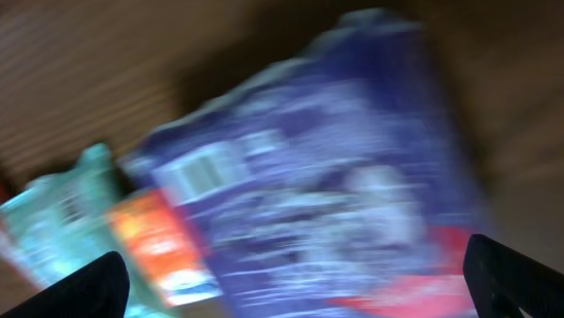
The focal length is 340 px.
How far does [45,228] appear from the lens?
0.207 m

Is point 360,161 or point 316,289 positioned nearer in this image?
point 360,161

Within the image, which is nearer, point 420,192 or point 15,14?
point 420,192

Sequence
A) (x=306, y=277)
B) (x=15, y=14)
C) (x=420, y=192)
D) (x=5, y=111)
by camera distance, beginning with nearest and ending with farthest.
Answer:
(x=420, y=192)
(x=306, y=277)
(x=15, y=14)
(x=5, y=111)

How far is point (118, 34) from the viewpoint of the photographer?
18.6 centimetres

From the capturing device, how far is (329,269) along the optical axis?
138mm

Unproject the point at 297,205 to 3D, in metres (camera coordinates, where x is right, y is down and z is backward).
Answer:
(0.006, 0.018, -0.133)

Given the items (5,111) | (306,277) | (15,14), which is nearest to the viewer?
(306,277)

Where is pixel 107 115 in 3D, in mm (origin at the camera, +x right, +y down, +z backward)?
(-108, -27, -207)

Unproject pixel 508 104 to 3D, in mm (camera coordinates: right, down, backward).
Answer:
(106, -25, -152)

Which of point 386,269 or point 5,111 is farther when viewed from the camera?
point 5,111

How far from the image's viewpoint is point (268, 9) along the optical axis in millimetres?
162

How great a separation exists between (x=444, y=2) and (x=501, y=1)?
23mm

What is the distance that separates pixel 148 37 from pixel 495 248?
0.184 meters

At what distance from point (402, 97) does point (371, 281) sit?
74mm

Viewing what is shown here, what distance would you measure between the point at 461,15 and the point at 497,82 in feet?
0.115

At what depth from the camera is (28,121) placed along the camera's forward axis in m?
0.224

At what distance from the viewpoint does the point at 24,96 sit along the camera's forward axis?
0.217 metres

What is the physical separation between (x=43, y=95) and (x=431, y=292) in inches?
9.66

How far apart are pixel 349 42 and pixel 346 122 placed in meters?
0.029

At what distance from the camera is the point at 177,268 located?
0.648ft

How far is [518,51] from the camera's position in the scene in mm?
144

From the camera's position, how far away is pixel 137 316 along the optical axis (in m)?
0.216
